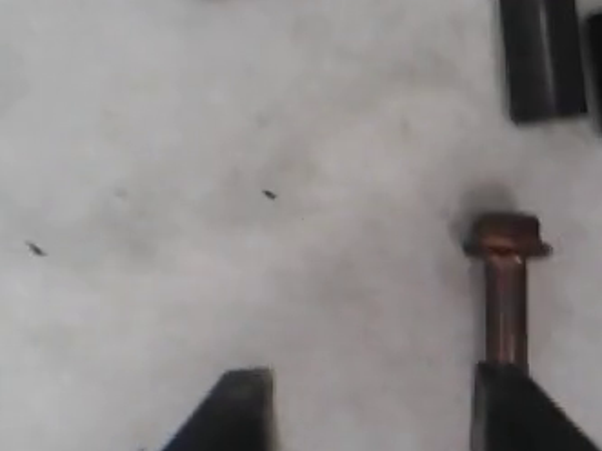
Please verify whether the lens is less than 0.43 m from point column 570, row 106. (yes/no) yes
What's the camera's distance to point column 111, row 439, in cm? 19.7 cm, roughly.
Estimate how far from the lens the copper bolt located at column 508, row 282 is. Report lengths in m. Maybe 0.206 m.
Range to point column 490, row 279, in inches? Point column 490, row 279 sits about 8.2 in away.
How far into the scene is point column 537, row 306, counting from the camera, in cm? Approximately 21.8 cm.
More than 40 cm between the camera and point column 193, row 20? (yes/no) no
